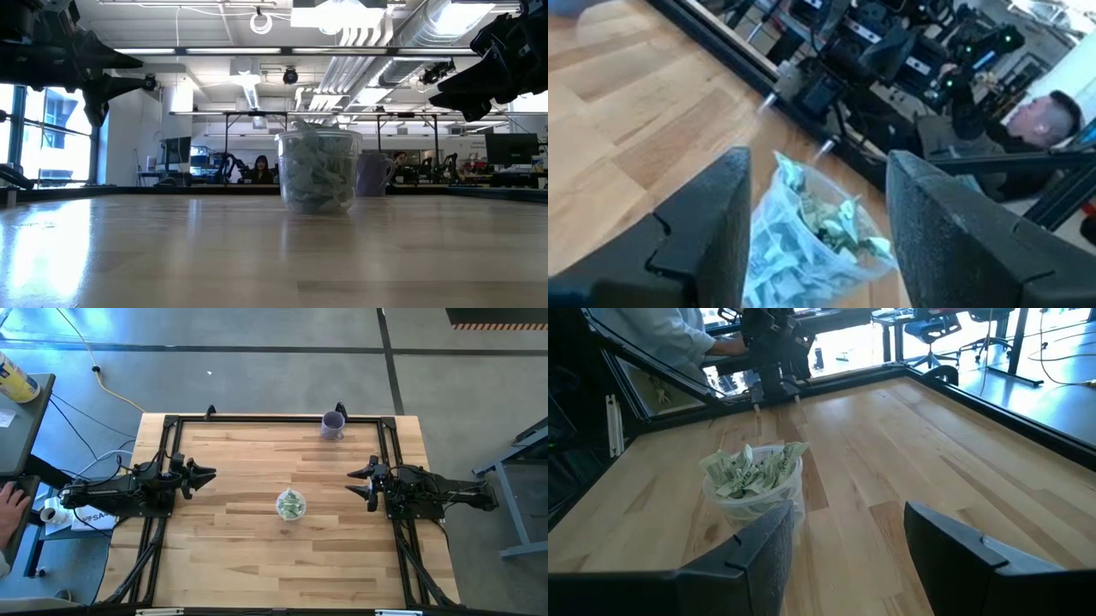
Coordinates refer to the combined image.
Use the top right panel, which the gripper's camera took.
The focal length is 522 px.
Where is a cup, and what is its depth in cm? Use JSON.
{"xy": [800, 262], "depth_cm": 33.1}
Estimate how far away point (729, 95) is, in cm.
67.5
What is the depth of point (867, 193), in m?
0.719
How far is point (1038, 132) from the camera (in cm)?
184.8
